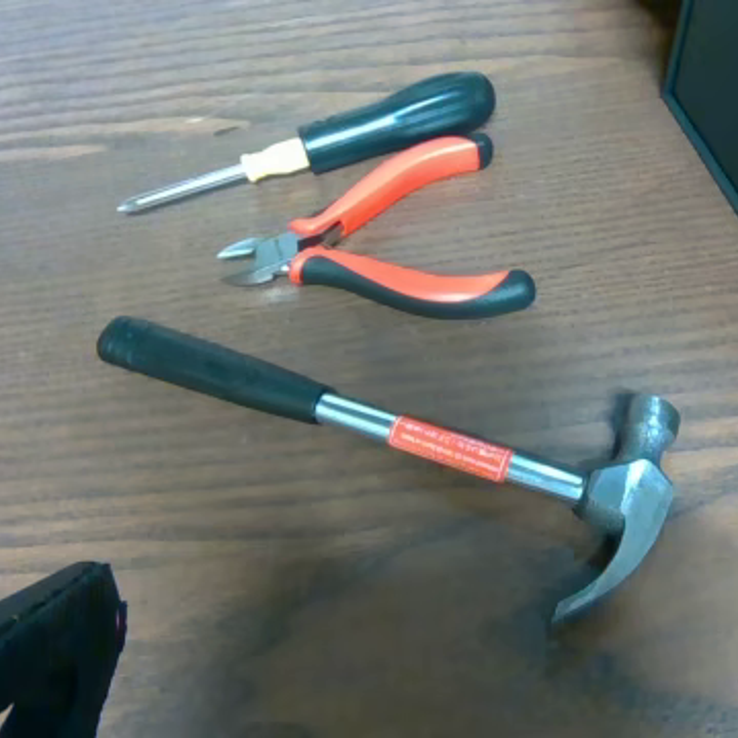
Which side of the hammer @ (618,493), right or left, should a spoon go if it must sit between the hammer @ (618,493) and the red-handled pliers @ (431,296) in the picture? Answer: left
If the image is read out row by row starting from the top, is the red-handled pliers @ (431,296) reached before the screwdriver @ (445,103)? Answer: no
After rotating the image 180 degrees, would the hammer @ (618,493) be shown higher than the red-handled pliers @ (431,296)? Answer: yes
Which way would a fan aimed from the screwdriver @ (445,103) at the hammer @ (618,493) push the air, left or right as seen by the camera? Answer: right
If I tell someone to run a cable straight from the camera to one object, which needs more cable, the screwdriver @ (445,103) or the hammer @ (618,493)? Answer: the screwdriver
